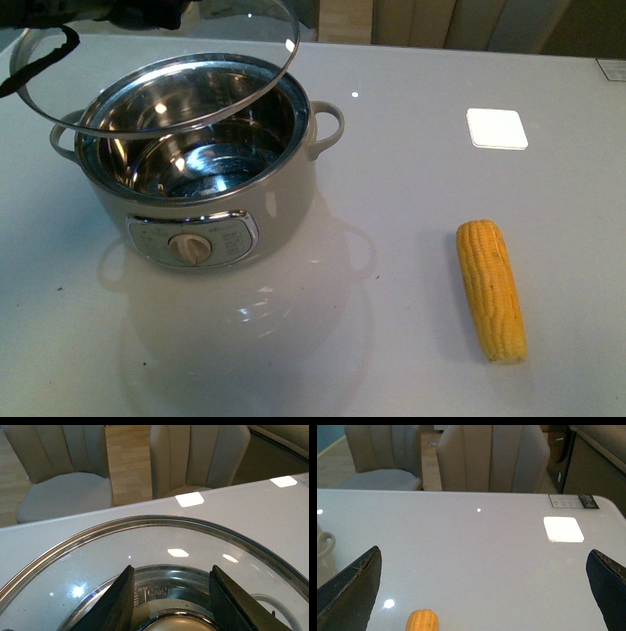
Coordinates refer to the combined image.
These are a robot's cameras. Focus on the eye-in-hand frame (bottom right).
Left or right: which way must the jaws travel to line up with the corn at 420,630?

left

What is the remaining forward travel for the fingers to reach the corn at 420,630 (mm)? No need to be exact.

151 mm

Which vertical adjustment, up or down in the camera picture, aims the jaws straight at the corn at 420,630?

down

